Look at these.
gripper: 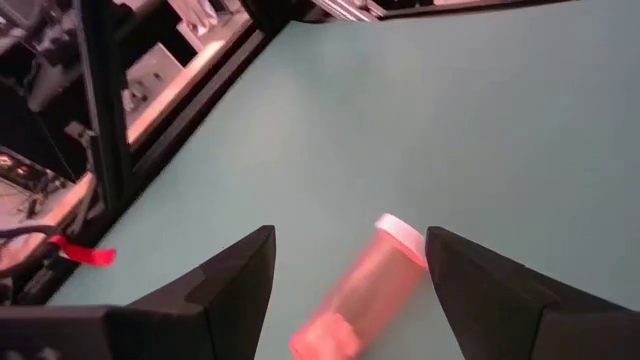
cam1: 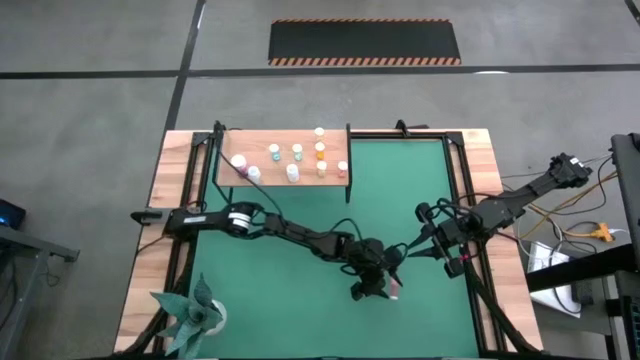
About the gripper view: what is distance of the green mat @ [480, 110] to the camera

The depth is 16.2 cm.

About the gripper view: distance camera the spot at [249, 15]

The depth is 33.8 cm.

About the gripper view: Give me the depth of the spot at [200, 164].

I'd estimate 25.8 cm.

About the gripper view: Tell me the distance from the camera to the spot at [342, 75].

Roughly 23.5 cm from the viewpoint.

